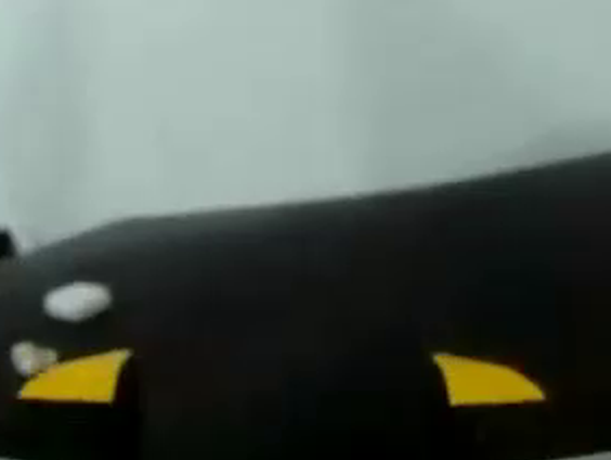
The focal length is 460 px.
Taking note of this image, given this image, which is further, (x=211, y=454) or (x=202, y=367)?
(x=202, y=367)

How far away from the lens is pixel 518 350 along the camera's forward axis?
174mm

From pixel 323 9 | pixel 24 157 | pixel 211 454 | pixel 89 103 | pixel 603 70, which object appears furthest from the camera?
pixel 24 157

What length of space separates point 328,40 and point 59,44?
0.618 metres

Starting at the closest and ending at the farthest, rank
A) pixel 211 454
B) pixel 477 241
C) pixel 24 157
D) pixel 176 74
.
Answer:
pixel 211 454
pixel 477 241
pixel 176 74
pixel 24 157

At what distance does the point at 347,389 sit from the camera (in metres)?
0.186

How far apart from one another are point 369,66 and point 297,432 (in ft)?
1.456

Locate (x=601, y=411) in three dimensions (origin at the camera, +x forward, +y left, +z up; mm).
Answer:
(122, -97, -65)

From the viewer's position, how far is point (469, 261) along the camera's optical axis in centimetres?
27.7

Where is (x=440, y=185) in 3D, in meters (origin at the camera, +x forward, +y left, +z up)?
(0.492, -0.150, 0.046)

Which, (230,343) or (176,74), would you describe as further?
(176,74)

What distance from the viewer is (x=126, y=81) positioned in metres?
0.723

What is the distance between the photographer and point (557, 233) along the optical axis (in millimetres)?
272

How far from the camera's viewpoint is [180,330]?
0.937ft

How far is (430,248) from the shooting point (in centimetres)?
32.1

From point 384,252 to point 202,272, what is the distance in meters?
0.163

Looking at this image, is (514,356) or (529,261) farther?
(529,261)

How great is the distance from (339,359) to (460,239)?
151mm

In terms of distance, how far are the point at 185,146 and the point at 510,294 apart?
0.586 meters

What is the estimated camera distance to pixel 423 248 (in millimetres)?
323

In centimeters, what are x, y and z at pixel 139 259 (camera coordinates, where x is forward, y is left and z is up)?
(50.2, 18.8, -3.8)

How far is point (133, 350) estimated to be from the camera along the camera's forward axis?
0.885 feet

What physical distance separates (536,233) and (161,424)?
252 mm
